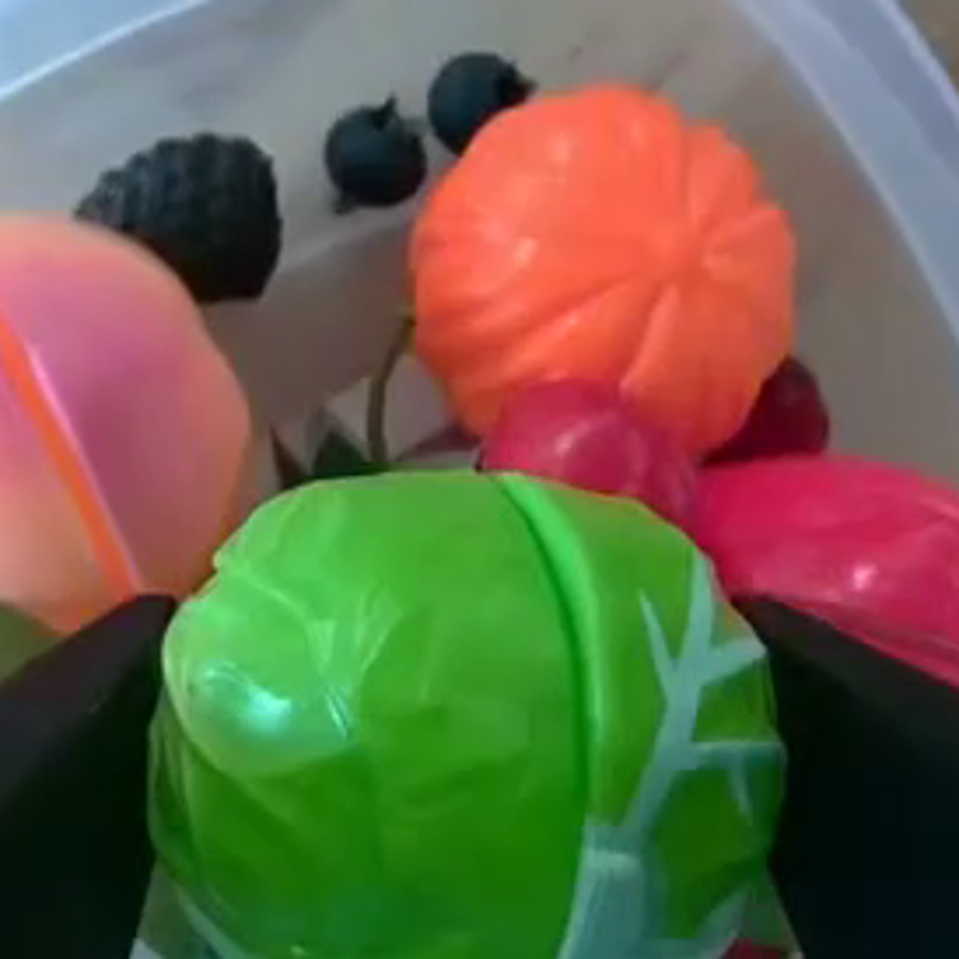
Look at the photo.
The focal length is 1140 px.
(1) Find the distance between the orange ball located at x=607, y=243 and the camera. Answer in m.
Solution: 0.130 m
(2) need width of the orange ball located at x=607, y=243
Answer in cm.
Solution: 4.6 cm
